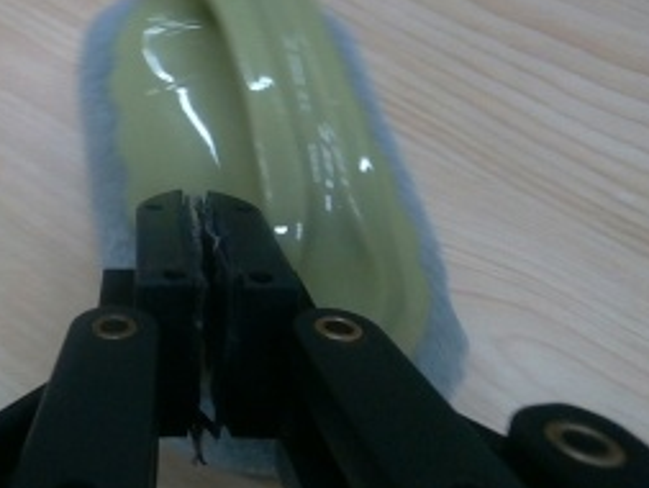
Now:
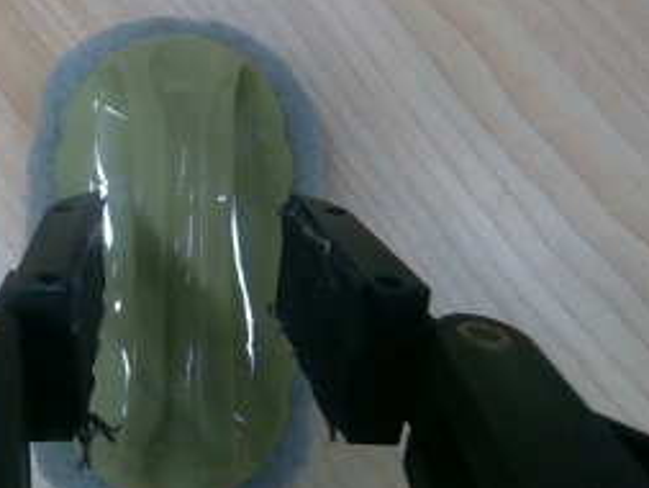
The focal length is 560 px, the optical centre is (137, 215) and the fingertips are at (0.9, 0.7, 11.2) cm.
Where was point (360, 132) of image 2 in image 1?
[373, 56]
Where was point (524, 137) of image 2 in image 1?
[512, 29]
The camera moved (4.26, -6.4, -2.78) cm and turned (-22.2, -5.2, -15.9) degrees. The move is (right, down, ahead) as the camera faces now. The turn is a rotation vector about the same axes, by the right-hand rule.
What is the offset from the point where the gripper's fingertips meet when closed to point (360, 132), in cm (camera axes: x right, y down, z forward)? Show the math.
In image 1: (373, 56)
Lens distortion: small
With the camera's turn undone = (373, 56) rotated by (22.2, 5.2, 15.9) degrees = (568, -131)
Shift in y = -131 - 132 = -263 px
Pixels from centre = -131 - 215 = -346 px
Depth = (focal length * move down - pixels from centre * move ahead) / shift = (560 * (-6.4) - (-346) * (-2.78)) / (-263) = (-3584 - 961.88) / (-263) = -4545.88 / (-263) = 17.3 cm
Right of the camera = (x - centre x) * depth / focal length = (360 - 137) * 17.3 / 560 = 6.9 cm
Down from the camera = (y - centre y) * depth / focal length = (132 - 215) * 17.3 / 560 = -2.6 cm
Offset = (right, down, depth) - fingertips = (6.9, -2.6, 17.3) - (0.9, 0.7, 11.2) = (6.0, -3.3, 6.1) cm
Between the fingers? no
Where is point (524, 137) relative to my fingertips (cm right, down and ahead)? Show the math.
In image 1: (512, 29)
Lens distortion: small
With the camera's turn undone = (512, 29) rotated by (22.2, 5.2, 15.9) degrees = (765, -123)
Shift in y = -123 - 137 = -260 px
Pixels from centre = -123 - 215 = -338 px
Depth = (focal length * move down - pixels from centre * move ahead) / shift = (560 * (-6.4) - (-338) * (-2.78)) / (-260) = (-3584 - 939.64) / (-260) = -4523.64 / (-260) = 17.4 cm
Right of the camera ≈ 12.2 cm
Down from the camera ≈ -2.4 cm
Offset = (right, down, depth) - fingertips = (12.2, -2.4, 17.4) - (0.9, 0.7, 11.2) = (11.3, -3.1, 6.2) cm
Between the fingers? no
